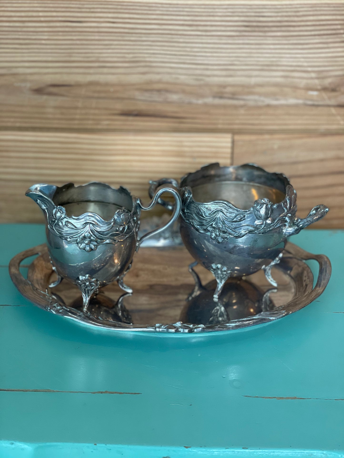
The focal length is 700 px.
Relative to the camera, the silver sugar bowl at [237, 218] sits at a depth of 684 mm.
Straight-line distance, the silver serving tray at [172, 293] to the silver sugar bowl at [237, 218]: 129 mm.
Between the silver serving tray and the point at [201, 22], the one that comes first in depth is the silver serving tray.
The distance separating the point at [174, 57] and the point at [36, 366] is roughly 463 mm.
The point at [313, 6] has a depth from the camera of 884 mm.
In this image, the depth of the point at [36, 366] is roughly 618 mm.
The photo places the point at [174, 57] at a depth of 903 mm.
